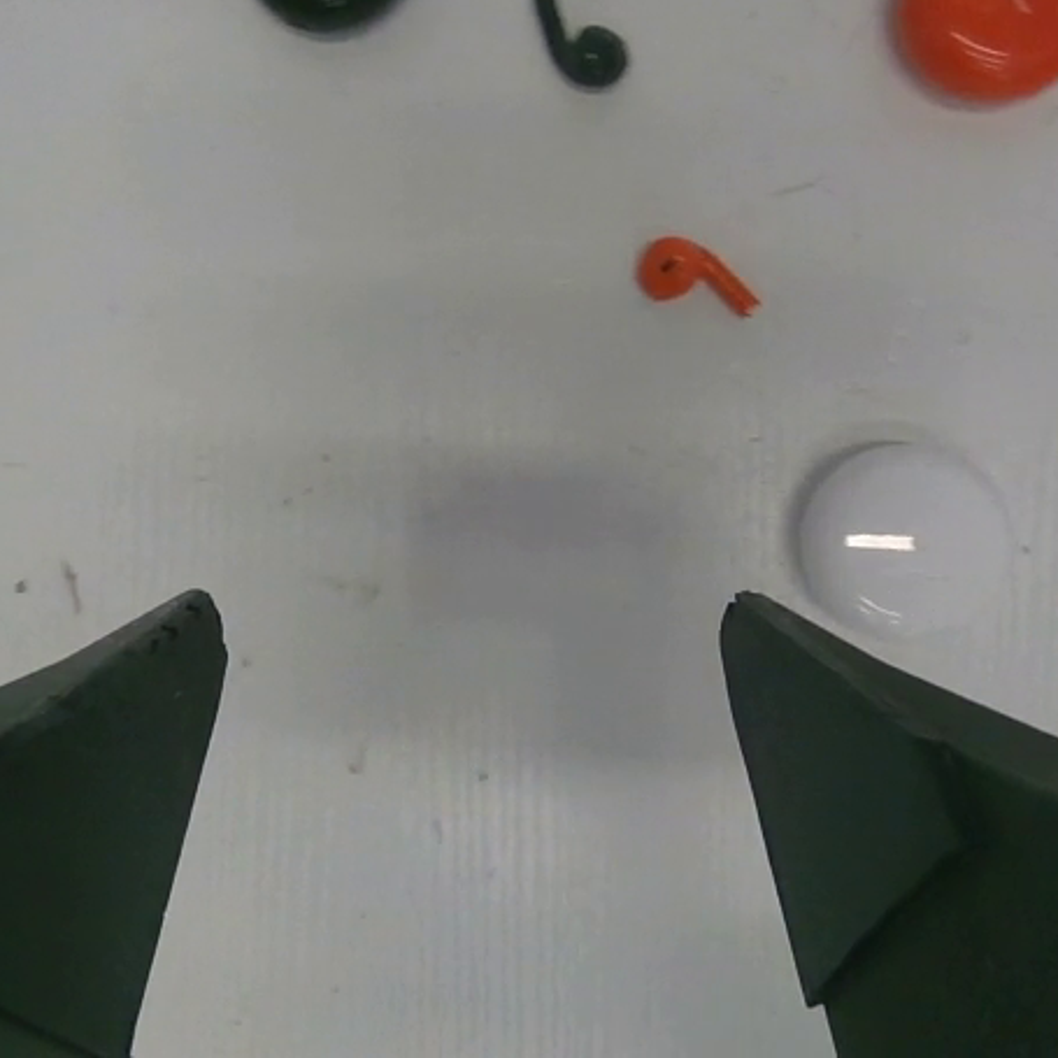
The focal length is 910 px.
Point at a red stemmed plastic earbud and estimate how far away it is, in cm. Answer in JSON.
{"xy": [673, 266], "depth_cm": 23.3}
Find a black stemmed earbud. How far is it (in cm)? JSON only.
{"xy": [589, 59], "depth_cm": 23.4}
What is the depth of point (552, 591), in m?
0.247
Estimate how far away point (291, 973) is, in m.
0.261
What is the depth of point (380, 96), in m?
0.247
